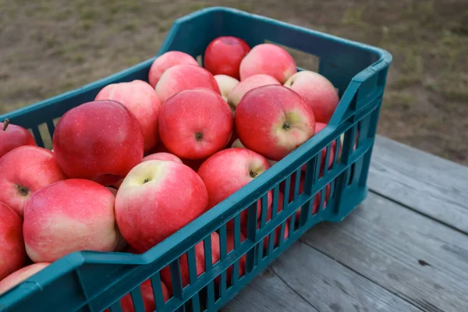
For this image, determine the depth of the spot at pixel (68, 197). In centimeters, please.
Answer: 51.9 cm.
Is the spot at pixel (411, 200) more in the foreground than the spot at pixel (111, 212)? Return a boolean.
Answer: False
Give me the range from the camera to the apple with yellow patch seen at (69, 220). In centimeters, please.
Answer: 51.1 cm.
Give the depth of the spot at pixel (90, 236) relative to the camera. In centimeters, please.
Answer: 51.7 cm.
